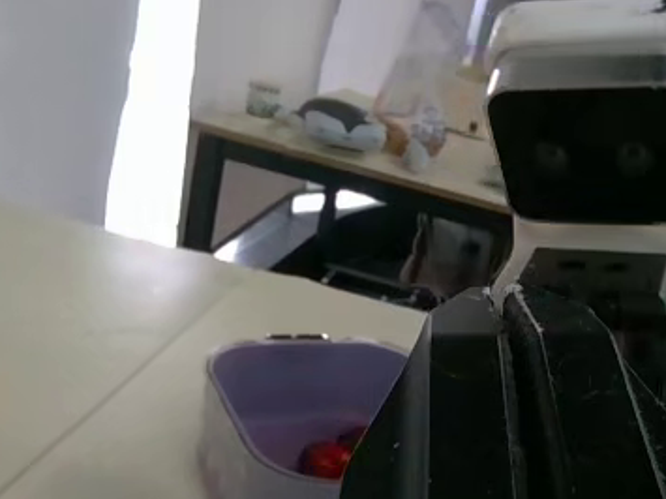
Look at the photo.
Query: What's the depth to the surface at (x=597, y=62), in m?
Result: Roughly 0.137m.
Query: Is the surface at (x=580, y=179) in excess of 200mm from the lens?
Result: nope
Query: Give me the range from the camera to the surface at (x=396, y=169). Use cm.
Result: The depth is 141.6cm.
